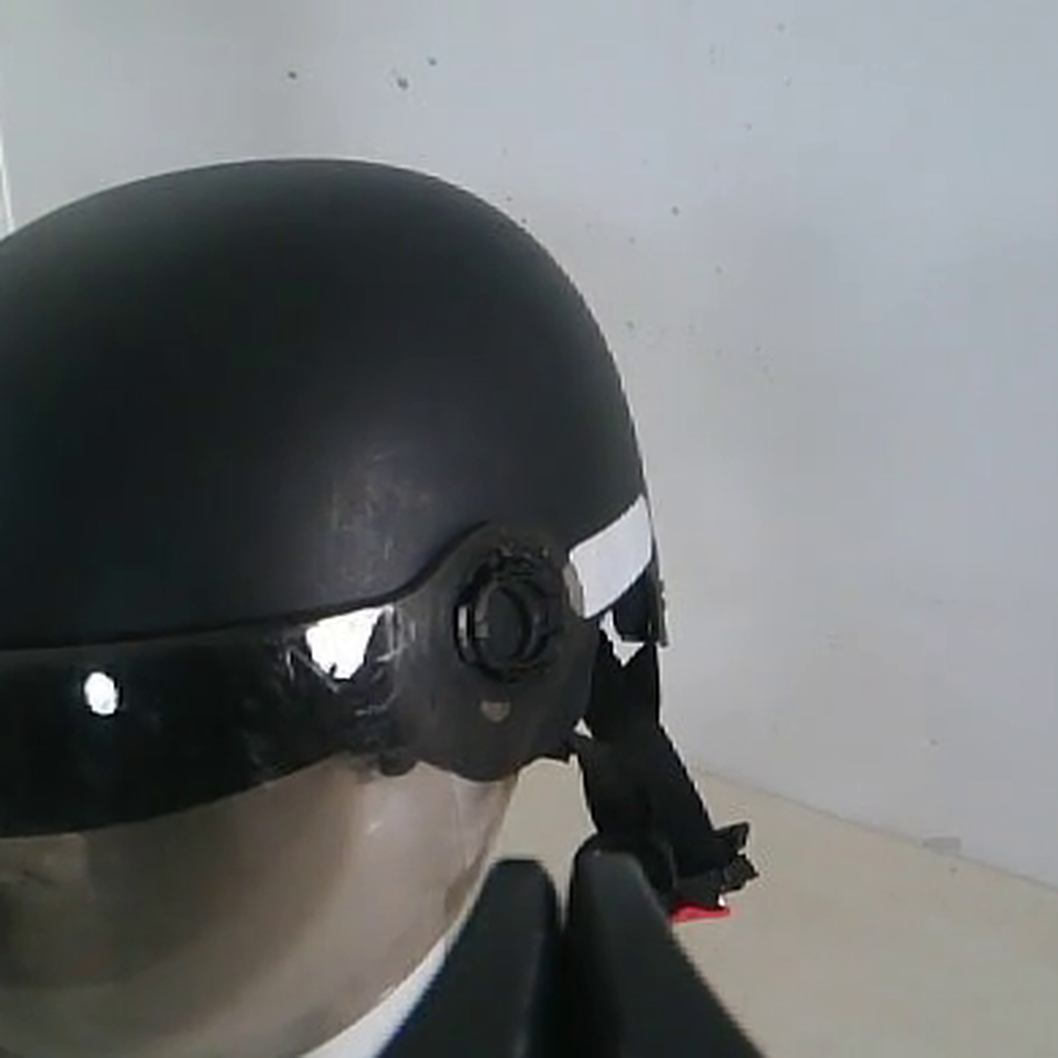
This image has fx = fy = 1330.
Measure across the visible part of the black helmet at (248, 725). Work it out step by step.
Actual size ≈ 22.4 cm
Opposite edges: (58, 212), (357, 1016)
Apparent size = sqrt((357 - 58)^2 + (1016 - 212)^2) = 858 px
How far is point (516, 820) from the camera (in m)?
0.848
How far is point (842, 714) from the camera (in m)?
0.818
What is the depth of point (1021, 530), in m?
0.713
